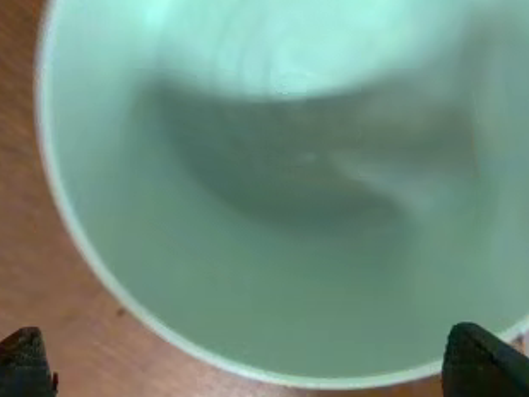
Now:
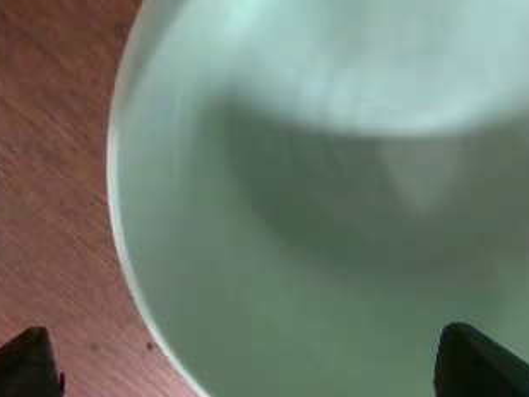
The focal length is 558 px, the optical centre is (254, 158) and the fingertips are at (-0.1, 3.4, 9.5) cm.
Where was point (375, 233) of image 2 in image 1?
[301, 186]
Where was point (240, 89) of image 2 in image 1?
[167, 72]
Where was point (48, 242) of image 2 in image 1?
[20, 228]
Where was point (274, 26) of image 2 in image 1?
[187, 12]
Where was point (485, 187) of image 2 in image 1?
[389, 134]
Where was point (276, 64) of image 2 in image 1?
[193, 45]
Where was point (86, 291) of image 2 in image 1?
[59, 270]
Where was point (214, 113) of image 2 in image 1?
[148, 97]
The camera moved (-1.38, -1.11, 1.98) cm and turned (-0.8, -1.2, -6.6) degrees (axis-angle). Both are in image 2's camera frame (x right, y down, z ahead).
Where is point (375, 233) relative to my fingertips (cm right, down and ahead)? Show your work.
In image 1: (301, 186)
Lens distortion: small
With the camera's turn undone = (301, 186) rotated by (0.8, 1.2, 6.6) degrees = (310, 184)
Parallax in x = 310 - 375 = -65 px
Pixels from centre = 310 - 254 = 56 px
Depth = (focal length · move right - pixels from centre · move ahead) / parallax = (558 · (-1.38) - 56 · 1.98) / (-65) = (-770.04 - 110.88) / (-65) = -880.92 / (-65) = 13.6 cm
Right of the camera = (x - centre x) · depth / focal length = (375 - 254) · 13.6 / 558 = 2.9 cm
Down from the camera = (y - centre y) · depth / focal length = (233 - 158) · 13.6 / 558 = 1.8 cm
Offset = (right, down, depth) - fingertips = (2.9, 1.8, 13.6) - (-0.1, 3.4, 9.5) = (3.0, -1.6, 4.1) cm
Between the fingers? no
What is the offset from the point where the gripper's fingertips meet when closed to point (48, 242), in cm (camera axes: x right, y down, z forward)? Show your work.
In image 1: (20, 228)
Lens distortion: small
With the camera's turn undone = (20, 228) rotated by (0.8, 1.2, 6.6) degrees = (28, 193)
Parallax in y = 193 - 242 = -49 px
Pixels from centre = 193 - 158 = 35 px
Depth = (focal length · move down - pixels from centre · move ahead) / parallax = (558 · (-1.11) - 35 · 1.98) / (-49) = (-619.38 - 69.3) / (-49) = -688.68 / (-49) = 14.1 cm
Right of the camera = (x - centre x) · depth / focal length = (48 - 254) · 14.1 / 558 = -5.2 cm
Down from the camera = (y - centre y) · depth / focal length = (242 - 158) · 14.1 / 558 = 2.1 cm
Offset = (right, down, depth) - fingertips = (-5.2, 2.1, 14.1) - (-0.1, 3.4, 9.5) = (-5.1, -1.3, 4.6) cm
Between the fingers? no
